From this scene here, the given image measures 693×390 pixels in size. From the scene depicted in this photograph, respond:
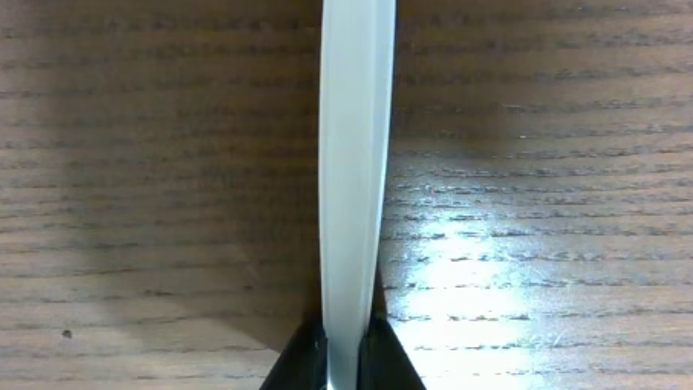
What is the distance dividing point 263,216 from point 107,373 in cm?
4.9

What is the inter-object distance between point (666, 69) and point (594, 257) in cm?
3.4

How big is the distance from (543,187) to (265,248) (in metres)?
0.048

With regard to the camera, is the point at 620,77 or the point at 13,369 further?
the point at 13,369

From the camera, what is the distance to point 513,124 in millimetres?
78

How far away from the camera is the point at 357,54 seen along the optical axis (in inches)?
2.66

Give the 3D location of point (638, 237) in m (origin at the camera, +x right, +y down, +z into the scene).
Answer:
(0.051, 0.007, 0.088)

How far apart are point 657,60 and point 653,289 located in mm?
43

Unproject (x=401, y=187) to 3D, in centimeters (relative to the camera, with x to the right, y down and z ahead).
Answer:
(0.9, -0.1, 8.2)

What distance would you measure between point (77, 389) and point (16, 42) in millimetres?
69

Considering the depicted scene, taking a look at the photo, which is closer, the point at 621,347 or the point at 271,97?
the point at 271,97

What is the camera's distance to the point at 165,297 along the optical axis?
91 millimetres

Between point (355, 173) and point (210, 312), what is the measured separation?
4.1 centimetres

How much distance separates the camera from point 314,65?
0.073 m

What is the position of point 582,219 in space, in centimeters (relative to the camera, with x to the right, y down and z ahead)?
(4.0, 0.4, 8.6)

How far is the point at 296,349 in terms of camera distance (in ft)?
0.259

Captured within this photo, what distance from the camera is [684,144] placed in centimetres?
8.0

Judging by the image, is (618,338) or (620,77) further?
(618,338)

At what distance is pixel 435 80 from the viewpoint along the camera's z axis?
75 mm

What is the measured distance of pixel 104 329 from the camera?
94 mm

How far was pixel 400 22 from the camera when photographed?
0.070 meters
